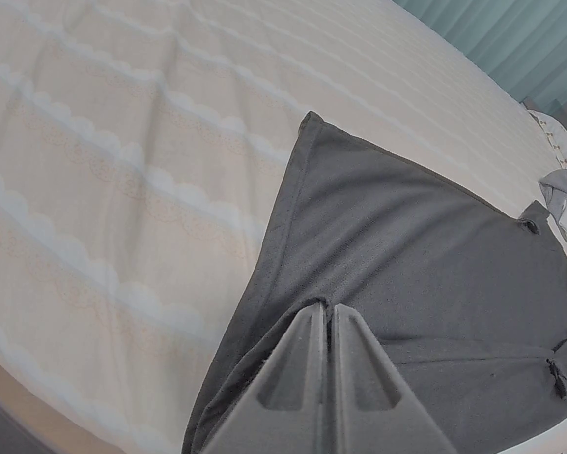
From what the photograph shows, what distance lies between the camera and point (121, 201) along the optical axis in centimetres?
16.2

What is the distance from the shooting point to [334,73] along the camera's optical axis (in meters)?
0.314

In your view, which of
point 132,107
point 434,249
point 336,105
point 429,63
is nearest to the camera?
point 132,107

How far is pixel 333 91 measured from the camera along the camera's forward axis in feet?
0.962

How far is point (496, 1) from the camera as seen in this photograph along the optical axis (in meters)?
0.712

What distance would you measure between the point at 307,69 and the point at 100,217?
288 mm

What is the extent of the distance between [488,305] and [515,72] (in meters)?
1.734

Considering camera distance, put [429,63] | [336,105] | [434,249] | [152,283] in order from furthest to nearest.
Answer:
[429,63] > [336,105] > [434,249] > [152,283]

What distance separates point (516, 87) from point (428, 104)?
5.004 feet

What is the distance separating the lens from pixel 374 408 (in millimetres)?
52

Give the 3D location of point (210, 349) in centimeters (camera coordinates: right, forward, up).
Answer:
(-4.6, 15.2, -7.5)

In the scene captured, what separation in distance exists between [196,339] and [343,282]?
0.108m

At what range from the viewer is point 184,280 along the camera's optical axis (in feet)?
0.533

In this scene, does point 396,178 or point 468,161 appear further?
point 468,161

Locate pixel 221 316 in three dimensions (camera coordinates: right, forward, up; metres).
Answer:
(-0.040, 0.162, -0.057)

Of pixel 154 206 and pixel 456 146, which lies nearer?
pixel 154 206

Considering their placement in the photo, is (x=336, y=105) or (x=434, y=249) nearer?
(x=434, y=249)

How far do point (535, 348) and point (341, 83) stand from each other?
447mm

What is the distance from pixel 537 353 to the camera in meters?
0.217

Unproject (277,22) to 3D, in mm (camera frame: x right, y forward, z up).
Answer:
(-21, 326, 317)

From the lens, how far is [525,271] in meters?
0.278

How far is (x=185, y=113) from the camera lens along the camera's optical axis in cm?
20.7

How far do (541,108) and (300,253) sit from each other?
6.940 ft
